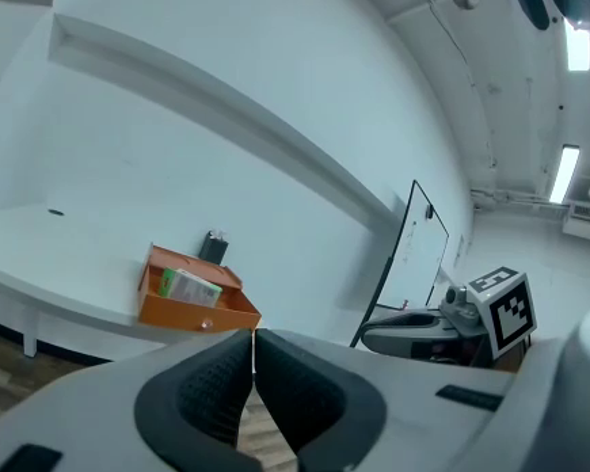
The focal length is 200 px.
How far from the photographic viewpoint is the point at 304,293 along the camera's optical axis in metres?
1.51

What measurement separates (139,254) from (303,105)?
3.846 ft

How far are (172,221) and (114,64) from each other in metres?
0.86

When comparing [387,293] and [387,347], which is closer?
[387,347]

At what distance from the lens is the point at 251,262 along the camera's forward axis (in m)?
1.20

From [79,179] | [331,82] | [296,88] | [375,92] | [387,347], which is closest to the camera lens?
[387,347]

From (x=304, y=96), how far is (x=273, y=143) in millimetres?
319

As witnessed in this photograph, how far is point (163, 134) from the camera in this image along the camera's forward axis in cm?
78.2

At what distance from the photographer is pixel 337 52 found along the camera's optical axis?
1.14 meters

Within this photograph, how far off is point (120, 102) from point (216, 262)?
0.93 meters

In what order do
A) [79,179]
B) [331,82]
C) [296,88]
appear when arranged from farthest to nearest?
[331,82], [296,88], [79,179]

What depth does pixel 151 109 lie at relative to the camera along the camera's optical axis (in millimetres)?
720

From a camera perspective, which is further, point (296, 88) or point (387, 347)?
point (296, 88)

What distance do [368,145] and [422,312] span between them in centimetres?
142.5

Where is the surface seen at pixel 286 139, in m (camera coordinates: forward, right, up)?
(1.157, -0.034, 0.579)

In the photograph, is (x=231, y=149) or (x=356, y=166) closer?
(x=231, y=149)

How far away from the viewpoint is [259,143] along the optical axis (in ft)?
3.60

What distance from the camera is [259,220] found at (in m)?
1.18

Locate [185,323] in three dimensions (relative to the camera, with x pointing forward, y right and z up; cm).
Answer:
(35.3, -21.4, -17.9)

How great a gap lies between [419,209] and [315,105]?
126.6cm

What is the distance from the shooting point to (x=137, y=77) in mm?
642

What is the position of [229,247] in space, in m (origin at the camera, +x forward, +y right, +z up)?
(1.096, -0.360, -0.066)

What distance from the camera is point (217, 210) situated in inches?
40.03
